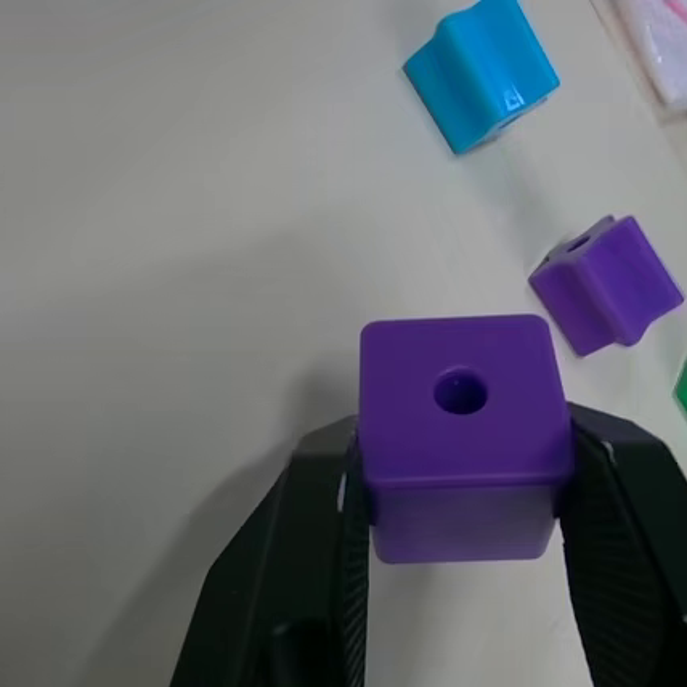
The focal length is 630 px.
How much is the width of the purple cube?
Just about 0.029 m.
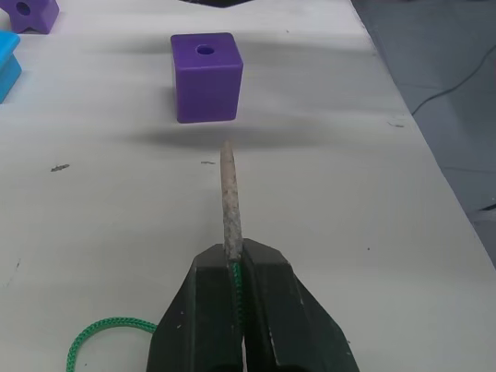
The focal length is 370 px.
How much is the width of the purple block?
Just about 0.029 m.
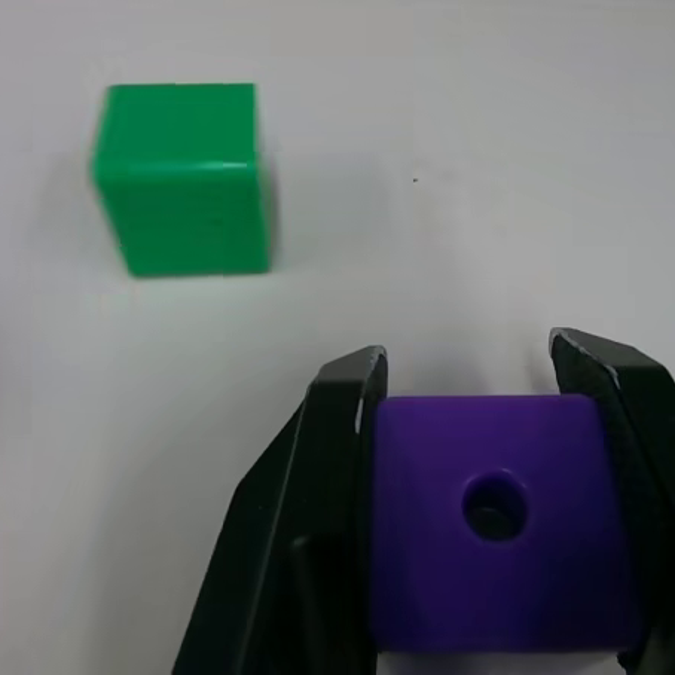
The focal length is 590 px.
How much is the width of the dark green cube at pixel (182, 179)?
Just about 0.031 m.
